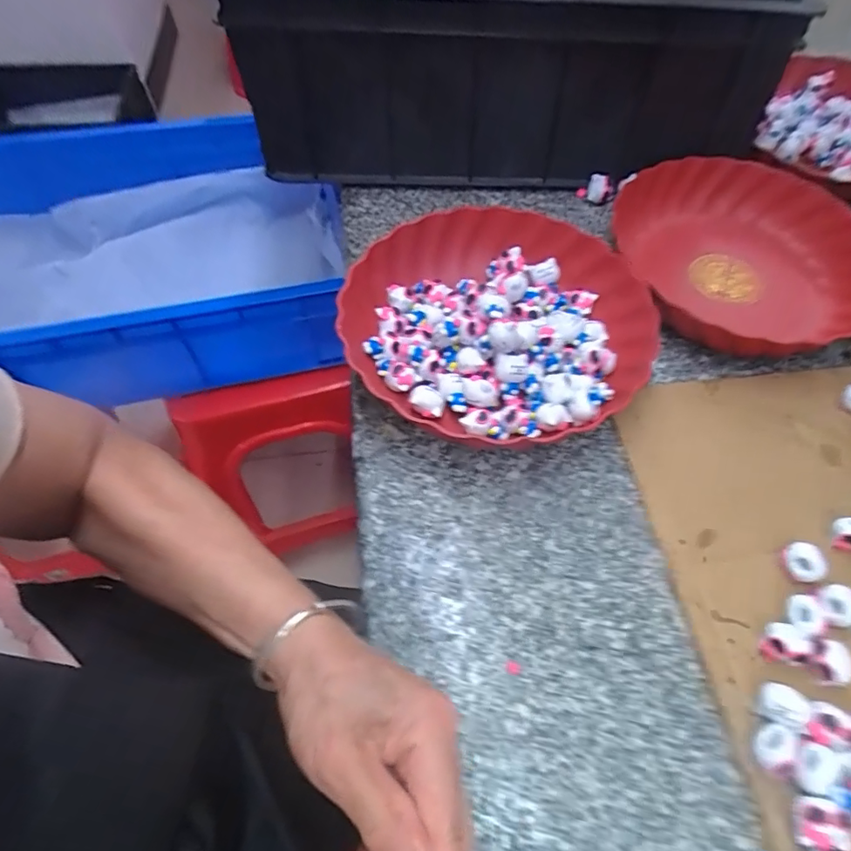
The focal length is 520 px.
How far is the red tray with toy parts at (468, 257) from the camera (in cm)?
43.1
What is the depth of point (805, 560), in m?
0.34
